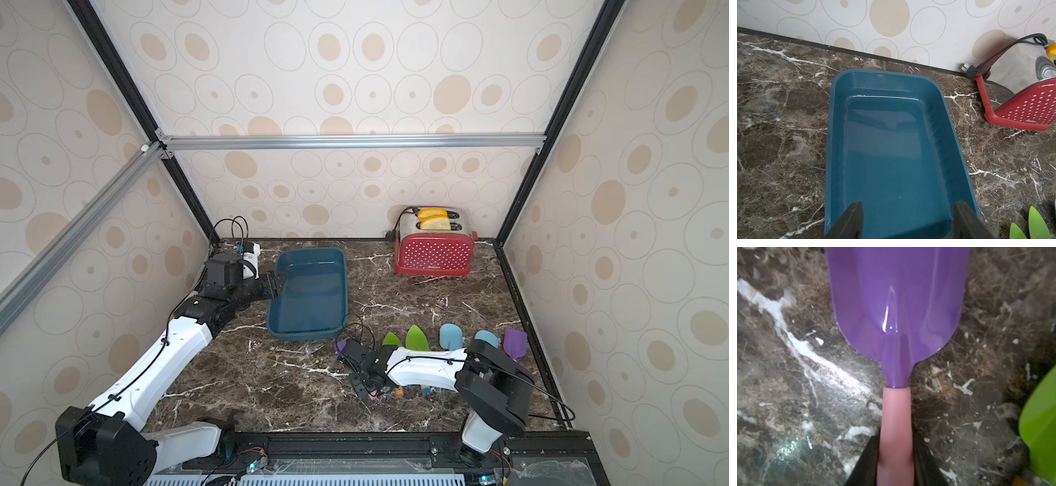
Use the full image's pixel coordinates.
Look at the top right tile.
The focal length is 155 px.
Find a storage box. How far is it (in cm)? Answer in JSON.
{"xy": [892, 151], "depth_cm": 34.5}
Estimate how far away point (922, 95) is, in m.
0.41
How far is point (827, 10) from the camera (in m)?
0.38
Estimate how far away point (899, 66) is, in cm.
47.7
